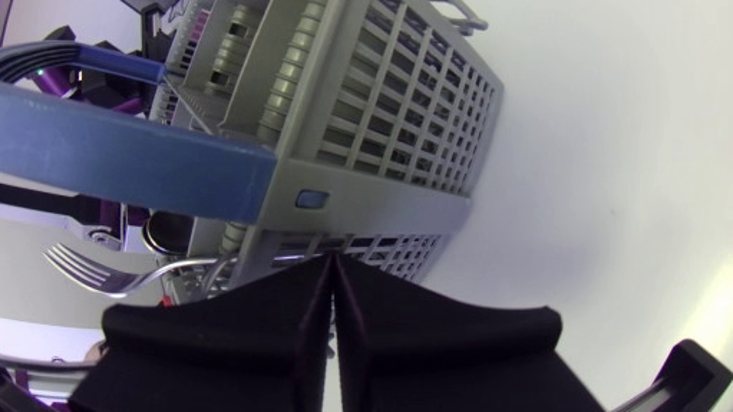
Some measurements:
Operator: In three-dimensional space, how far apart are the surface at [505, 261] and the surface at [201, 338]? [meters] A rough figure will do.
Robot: 0.15 m
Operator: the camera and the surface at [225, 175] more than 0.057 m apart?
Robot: yes
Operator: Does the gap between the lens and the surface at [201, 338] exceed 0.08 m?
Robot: no
